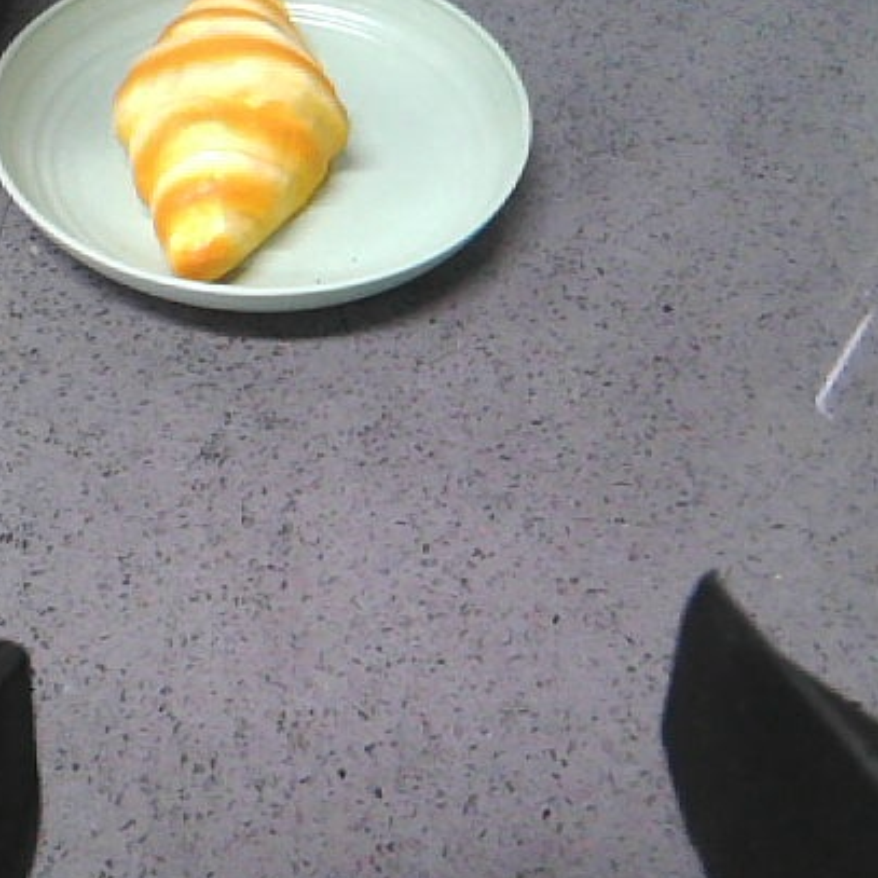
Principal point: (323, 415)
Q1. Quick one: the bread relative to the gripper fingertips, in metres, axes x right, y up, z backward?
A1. [-0.034, 0.130, -0.240]

